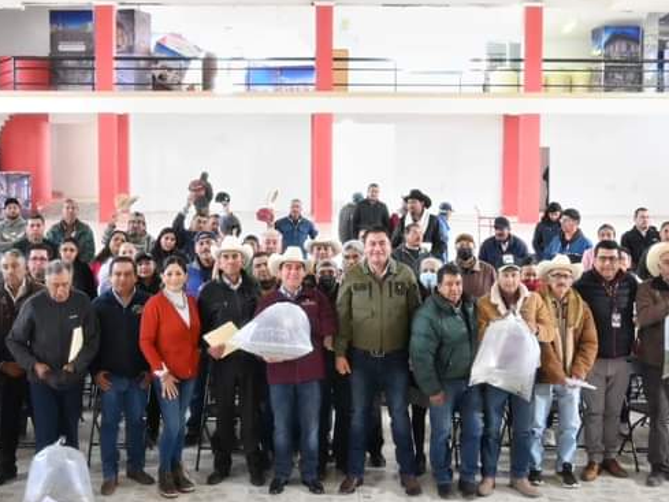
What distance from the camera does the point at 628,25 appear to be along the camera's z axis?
24161mm

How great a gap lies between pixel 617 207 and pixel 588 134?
203 centimetres

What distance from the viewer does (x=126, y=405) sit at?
5355mm

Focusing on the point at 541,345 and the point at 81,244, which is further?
the point at 81,244

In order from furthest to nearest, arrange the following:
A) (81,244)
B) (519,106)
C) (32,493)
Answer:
(519,106)
(81,244)
(32,493)

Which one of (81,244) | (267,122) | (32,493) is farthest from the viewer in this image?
(267,122)

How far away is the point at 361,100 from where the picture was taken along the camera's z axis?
59.1 feet

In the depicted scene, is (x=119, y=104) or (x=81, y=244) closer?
(x=81, y=244)

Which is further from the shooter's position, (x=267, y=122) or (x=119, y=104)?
(x=267, y=122)

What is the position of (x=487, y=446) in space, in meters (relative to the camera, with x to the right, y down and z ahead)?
(0.96, 1.23, 5.51)

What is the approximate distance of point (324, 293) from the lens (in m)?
5.65

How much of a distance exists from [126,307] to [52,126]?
80.1ft

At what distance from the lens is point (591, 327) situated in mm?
5427

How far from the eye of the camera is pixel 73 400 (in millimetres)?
5297

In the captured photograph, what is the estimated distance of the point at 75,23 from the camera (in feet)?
78.7

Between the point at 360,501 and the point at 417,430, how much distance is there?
66 cm

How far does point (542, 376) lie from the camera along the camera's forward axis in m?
5.40

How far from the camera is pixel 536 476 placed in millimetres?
5627

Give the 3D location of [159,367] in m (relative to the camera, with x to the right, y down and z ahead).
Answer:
(-1.06, 0.69, 5.16)

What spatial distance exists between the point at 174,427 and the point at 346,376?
3.76 ft

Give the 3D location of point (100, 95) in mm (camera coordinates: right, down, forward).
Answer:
(-5060, -3375, 18024)

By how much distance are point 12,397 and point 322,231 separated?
1300cm

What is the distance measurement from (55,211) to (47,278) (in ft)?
62.7
